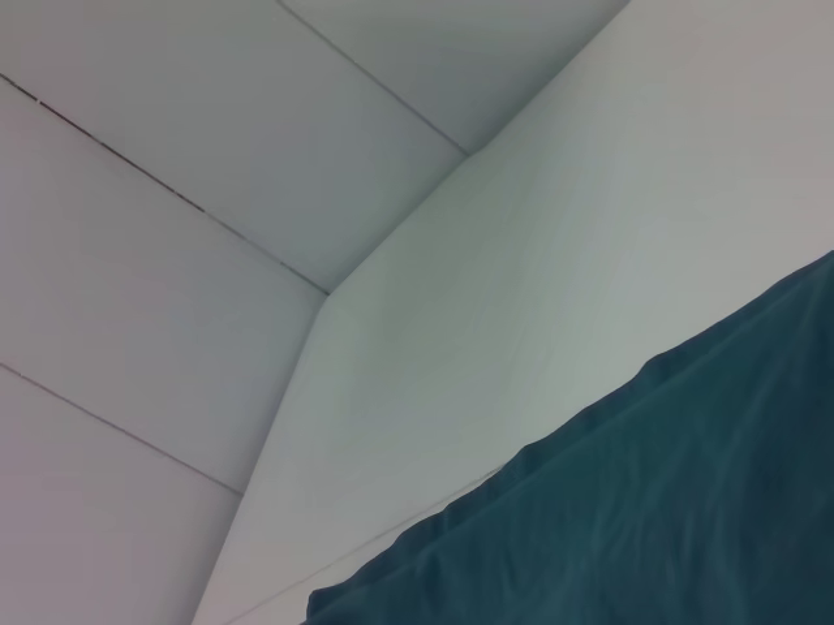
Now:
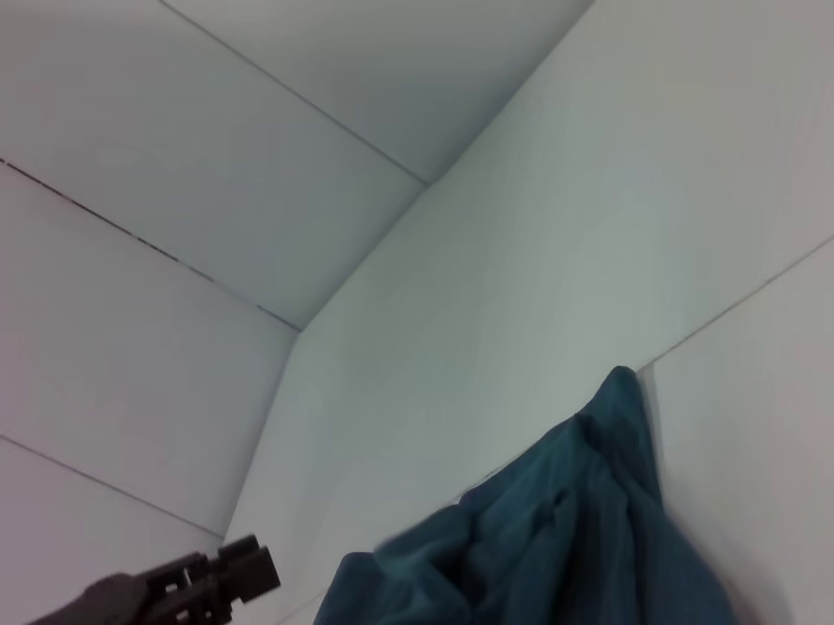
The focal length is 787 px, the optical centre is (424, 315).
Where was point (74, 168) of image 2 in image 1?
[109, 112]
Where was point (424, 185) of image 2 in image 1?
[462, 154]
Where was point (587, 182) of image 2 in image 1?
[640, 164]
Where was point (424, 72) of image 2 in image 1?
[472, 36]
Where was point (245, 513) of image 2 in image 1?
[262, 475]
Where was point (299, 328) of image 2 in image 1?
[326, 291]
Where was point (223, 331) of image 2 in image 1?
[248, 287]
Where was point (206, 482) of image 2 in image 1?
[224, 437]
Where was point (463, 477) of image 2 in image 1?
[493, 457]
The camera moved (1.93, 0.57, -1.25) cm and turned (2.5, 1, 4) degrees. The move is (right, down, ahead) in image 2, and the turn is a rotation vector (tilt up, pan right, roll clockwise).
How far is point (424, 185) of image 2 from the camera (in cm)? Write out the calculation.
In image 1: (462, 154)
Lens distortion: small
Without the rotation = (462, 154) rotated by (-2.5, -1, -4) degrees = (438, 188)
Parallax in x = 438 - 424 = 14 px
Pixels from centre = 438 - 424 = 14 px
Depth = (focal length × move right - pixels from centre × move ahead) / parallax = (787 × 1.93 - 14 × (-1.25)) / 14 = (1518.91 - (-17.5)) / 14 = 1536.41 / 14 = 109.7 cm
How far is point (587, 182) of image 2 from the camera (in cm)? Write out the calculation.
In image 1: (640, 164)
Lens distortion: small
Without the rotation = (640, 164) rotated by (-2.5, -1, -4) degrees = (614, 186)
Parallax in x = 614 - 587 = 27 px
Pixels from centre = 614 - 424 = 190 px
Depth = (focal length × move right - pixels from centre × move ahead) / parallax = (787 × 1.93 - 190 × (-1.25)) / 27 = (1518.91 - (-237.5)) / 27 = 1756.41 / 27 = 65.1 cm
